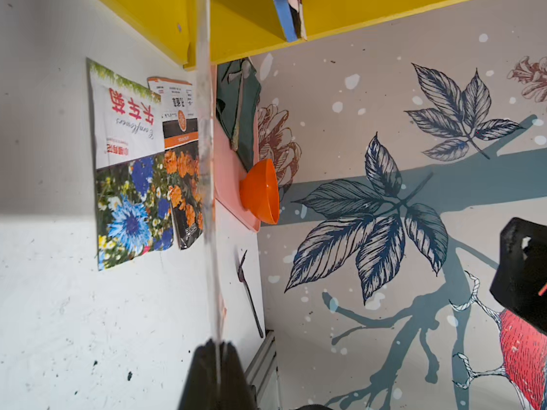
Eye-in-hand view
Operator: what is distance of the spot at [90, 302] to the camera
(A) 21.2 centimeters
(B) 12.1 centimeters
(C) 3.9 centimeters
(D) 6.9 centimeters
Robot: A
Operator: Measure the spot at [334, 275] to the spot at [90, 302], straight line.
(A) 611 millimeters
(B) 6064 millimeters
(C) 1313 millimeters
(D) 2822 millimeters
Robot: A
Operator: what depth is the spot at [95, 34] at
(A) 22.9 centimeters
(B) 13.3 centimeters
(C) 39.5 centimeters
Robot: A
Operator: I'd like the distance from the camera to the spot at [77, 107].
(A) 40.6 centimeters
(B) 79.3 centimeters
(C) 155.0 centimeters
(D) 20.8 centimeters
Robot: D
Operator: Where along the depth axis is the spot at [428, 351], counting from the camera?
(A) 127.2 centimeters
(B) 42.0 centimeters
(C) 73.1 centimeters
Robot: C
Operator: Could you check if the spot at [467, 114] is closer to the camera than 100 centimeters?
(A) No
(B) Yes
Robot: B
